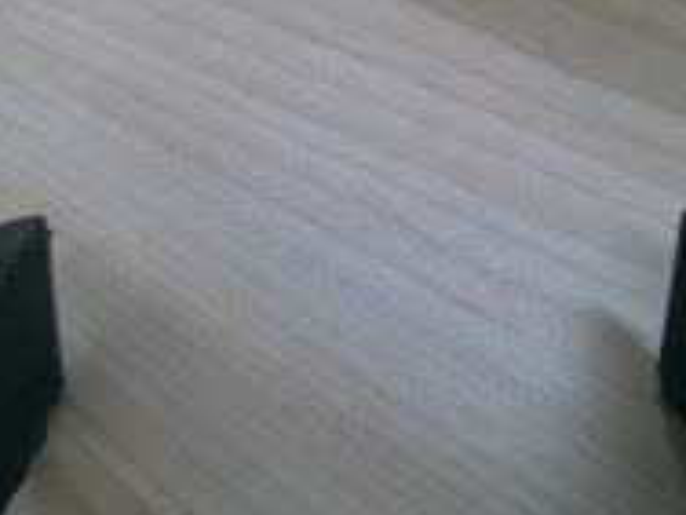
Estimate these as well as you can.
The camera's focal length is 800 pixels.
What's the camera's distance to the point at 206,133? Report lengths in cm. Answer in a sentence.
The point at 206,133 sits 12.0 cm from the camera.
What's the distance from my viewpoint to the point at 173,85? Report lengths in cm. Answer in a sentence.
Relative to the camera, the point at 173,85 sits at a depth of 12.3 cm.
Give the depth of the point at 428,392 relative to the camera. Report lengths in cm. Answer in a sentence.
The distance between the lens and the point at 428,392 is 10.5 cm.
